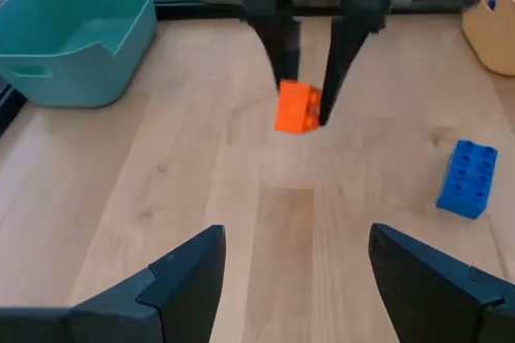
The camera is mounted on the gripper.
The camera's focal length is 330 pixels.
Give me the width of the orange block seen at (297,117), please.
1.0 inches
